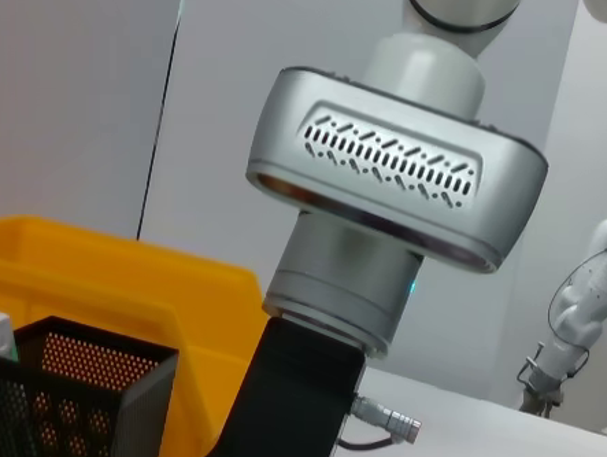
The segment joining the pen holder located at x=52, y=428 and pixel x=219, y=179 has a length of 556 mm.
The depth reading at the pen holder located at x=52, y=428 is 358 mm.
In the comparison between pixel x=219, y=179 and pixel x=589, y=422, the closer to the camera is pixel x=219, y=179.
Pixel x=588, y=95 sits 2470 mm from the camera.
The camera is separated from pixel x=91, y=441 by 355 mm.
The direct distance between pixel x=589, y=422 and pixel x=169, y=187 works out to 2029 mm.
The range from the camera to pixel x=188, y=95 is 895 mm.
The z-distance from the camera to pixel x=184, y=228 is 910 mm.
